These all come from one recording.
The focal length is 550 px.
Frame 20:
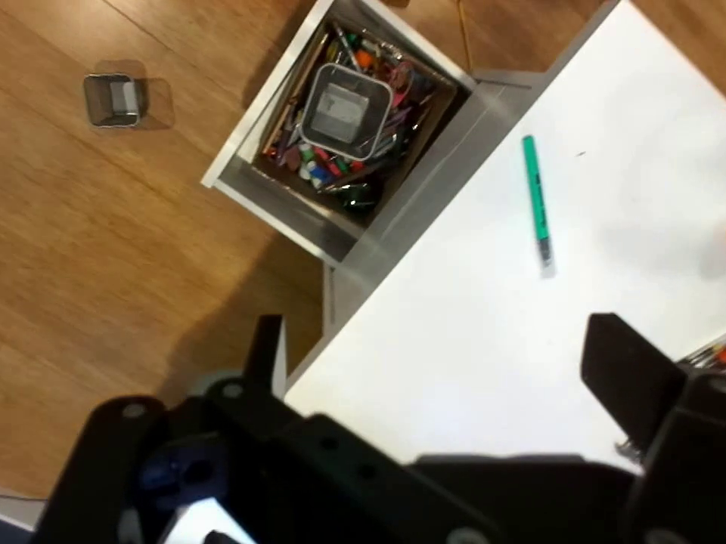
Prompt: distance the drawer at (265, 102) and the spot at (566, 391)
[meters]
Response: It comes to 0.509 meters.

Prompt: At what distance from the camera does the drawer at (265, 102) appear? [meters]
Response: It's roughly 0.731 meters from the lens.

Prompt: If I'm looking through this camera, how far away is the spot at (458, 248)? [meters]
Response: Depth: 0.530 meters.

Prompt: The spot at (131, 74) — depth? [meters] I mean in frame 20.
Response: The spot at (131, 74) sits about 1.119 meters away.

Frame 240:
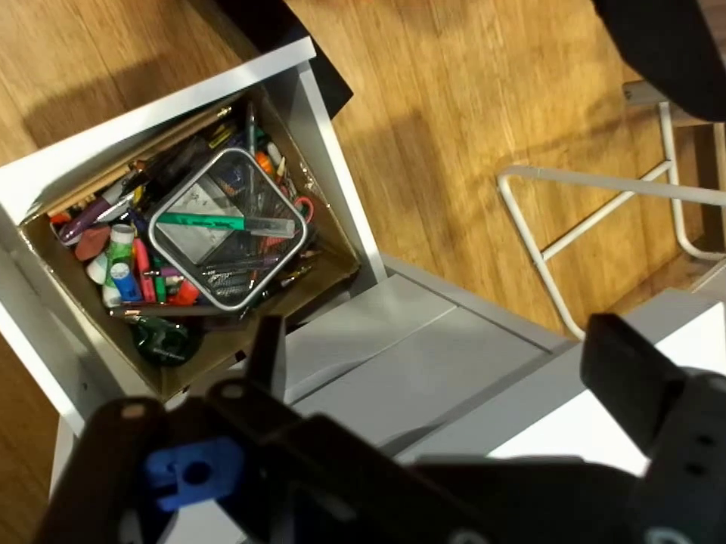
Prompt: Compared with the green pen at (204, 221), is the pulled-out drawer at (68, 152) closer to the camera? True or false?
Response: true

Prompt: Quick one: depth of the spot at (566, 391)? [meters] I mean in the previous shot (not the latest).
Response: It's roughly 0.595 meters from the lens.

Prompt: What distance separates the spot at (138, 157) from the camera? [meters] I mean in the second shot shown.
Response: Somewhere near 0.473 meters.

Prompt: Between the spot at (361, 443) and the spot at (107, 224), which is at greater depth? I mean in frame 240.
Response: The spot at (107, 224) lies farther out.

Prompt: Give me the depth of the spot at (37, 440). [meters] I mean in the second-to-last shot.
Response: Depth: 1.439 meters.

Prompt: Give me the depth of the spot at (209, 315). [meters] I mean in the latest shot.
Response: The spot at (209, 315) sits about 0.545 meters away.

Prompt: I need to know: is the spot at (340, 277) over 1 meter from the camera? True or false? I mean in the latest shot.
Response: false

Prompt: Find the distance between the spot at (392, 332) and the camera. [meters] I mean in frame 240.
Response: Estimated at 0.447 meters.

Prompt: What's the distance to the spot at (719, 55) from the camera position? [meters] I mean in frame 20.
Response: That's 1.196 meters.

